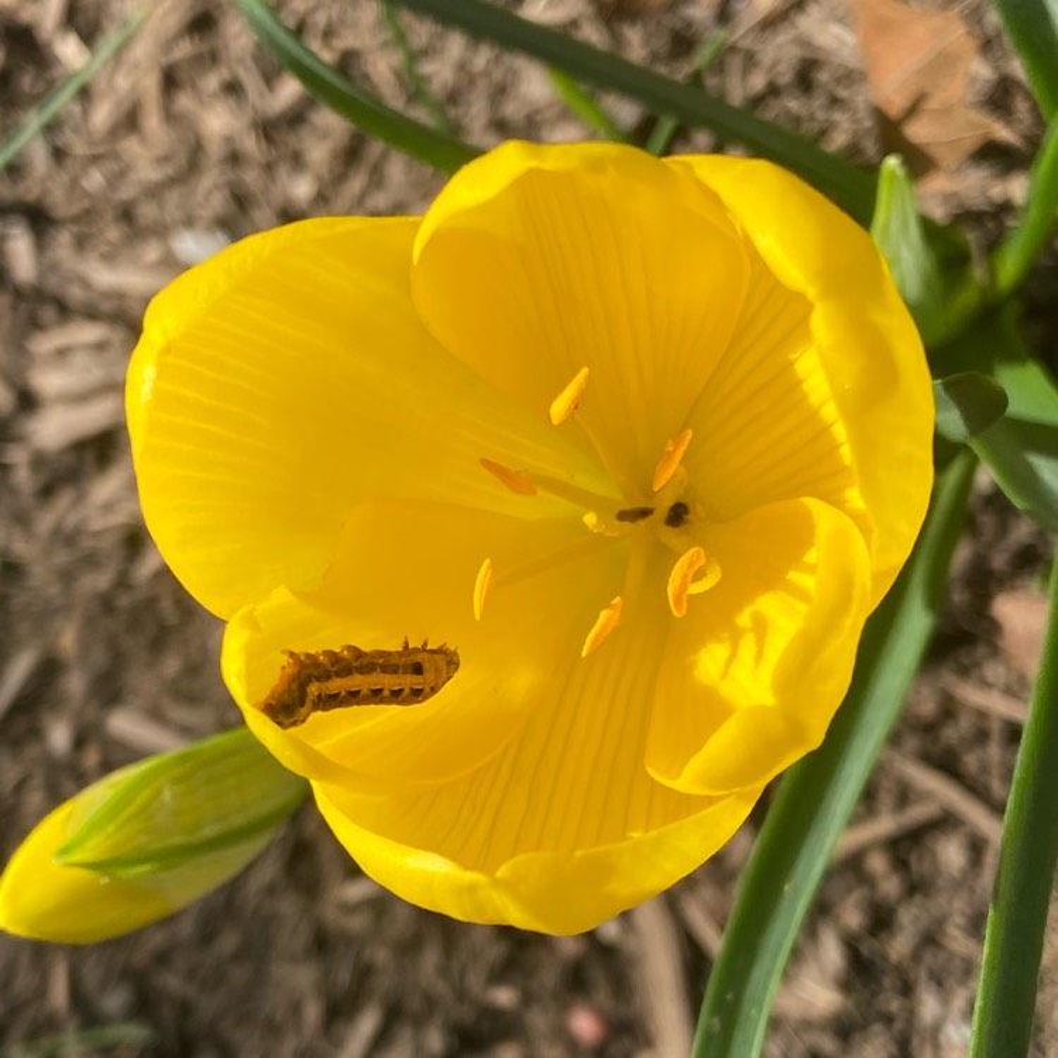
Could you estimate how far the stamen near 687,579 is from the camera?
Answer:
That's 13.7 cm.
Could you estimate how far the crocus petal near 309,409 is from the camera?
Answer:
That's 14.1 cm.
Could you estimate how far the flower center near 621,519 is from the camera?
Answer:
That's 14.3 cm.
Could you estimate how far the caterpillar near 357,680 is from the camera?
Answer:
That's 12.8 cm.
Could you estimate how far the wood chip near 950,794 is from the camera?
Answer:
That's 18.0 cm.
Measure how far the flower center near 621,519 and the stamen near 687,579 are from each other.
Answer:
Looks like 0.9 cm.
